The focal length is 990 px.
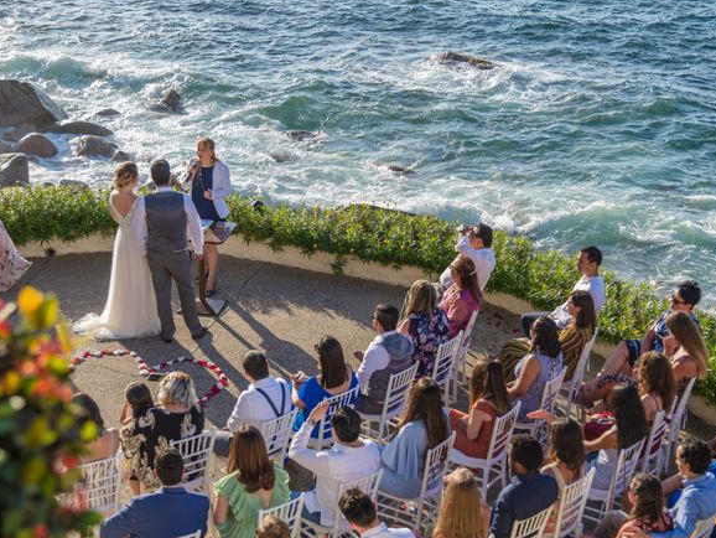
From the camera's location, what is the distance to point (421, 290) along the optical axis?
9494 mm

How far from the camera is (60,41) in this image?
3140 centimetres

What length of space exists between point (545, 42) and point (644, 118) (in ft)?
22.6

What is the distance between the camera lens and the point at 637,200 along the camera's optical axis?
2183cm

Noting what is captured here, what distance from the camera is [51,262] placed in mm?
12978

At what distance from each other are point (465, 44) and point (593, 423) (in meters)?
25.1

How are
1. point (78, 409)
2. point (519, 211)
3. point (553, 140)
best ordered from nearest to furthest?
point (78, 409) < point (519, 211) < point (553, 140)

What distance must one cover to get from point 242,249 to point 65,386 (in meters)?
10.5

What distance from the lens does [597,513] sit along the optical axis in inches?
346

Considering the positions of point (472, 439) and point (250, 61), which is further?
point (250, 61)

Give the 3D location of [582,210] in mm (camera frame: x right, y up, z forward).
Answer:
(4830, 1264, 21220)

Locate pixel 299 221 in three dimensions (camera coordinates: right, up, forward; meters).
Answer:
(-0.77, 0.63, 13.04)

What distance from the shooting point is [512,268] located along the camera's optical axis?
12.3 m

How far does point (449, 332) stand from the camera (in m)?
9.90

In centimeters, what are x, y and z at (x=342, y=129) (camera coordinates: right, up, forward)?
(-40, 359, 2551)

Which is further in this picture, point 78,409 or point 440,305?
point 440,305

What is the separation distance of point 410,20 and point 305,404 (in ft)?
91.3

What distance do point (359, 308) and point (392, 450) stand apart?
4422mm

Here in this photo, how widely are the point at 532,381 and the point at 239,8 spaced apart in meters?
29.6

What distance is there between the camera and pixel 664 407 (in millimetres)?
8527

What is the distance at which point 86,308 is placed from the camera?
12010mm

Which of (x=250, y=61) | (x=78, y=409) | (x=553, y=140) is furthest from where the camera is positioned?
(x=250, y=61)

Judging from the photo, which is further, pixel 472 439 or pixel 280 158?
pixel 280 158
